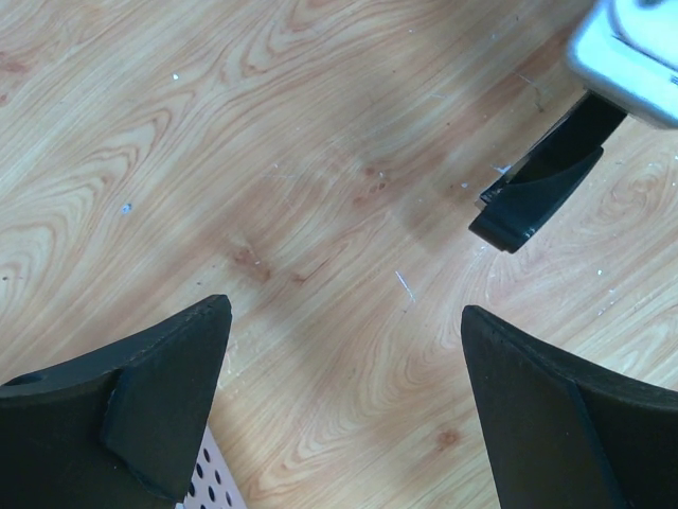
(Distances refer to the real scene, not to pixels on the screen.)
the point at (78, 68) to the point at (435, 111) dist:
21.3 centimeters.
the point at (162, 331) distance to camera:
10.8 centimeters.
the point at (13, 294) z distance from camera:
25.2 centimeters.
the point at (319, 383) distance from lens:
26.2 centimeters.
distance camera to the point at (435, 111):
24.9 centimeters.
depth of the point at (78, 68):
24.1 centimeters.
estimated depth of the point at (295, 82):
24.5 centimeters.
